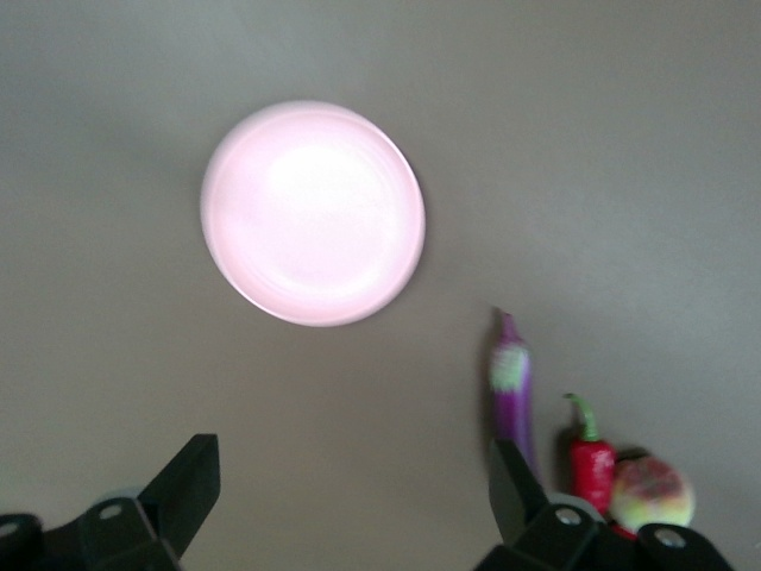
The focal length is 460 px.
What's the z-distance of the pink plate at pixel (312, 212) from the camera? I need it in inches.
17.0 in
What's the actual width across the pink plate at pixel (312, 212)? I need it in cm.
21.2 cm
